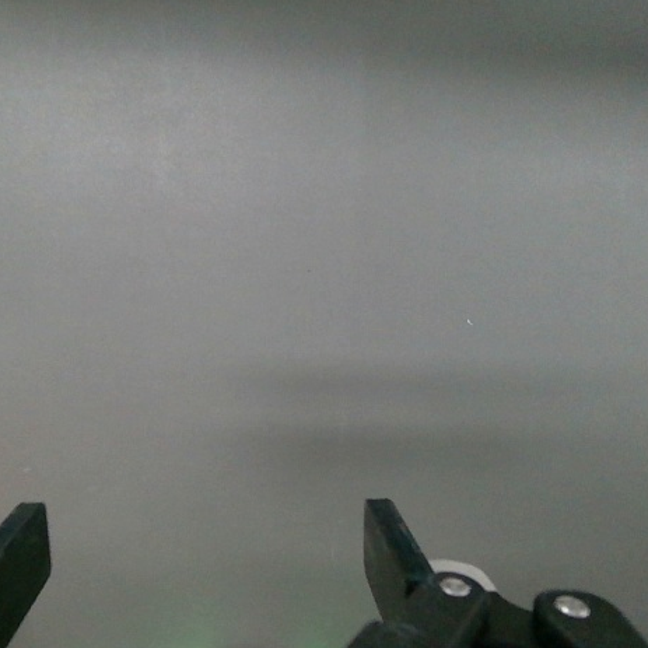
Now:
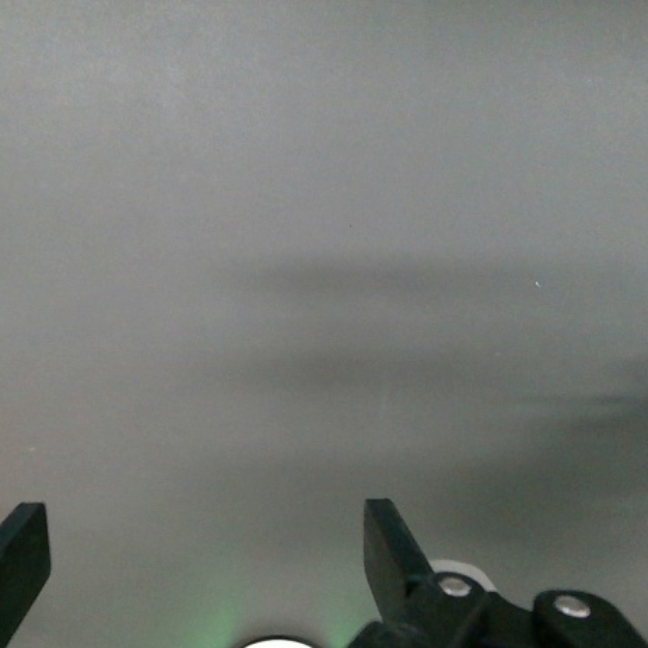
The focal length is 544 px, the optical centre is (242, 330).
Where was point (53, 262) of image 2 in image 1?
[57, 298]
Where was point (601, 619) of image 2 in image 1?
on the gripper
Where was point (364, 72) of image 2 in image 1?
[317, 148]
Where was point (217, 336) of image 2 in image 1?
[196, 365]
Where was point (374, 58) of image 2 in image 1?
[324, 137]
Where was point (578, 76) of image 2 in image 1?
[487, 154]
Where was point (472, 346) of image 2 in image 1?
[417, 376]
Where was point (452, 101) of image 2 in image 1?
[388, 171]
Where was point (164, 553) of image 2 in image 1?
[143, 575]
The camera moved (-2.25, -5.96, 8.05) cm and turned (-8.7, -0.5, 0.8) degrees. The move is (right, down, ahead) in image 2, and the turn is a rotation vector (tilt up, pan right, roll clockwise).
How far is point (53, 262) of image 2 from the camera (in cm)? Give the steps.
In image 1: (57, 298)
Lens distortion: small
Without the rotation = (57, 298) rotated by (8.7, 0.5, -0.8) degrees = (58, 217)
Disparity in y = 217 - 262 = -45 px
Pixels from centre = 217 - 330 = -113 px
Depth = (focal length * move down - pixels from centre * move ahead) / disparity = (544 * (-5.96) - (-113) * 8.05) / (-45) = (-3242.24 - (-909.65)) / (-45) = -2332.59 / (-45) = 51.8 cm
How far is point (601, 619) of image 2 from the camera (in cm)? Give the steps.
In image 1: it moves with the camera, so can't triangulate
Depth by eye ~ 9.3 cm
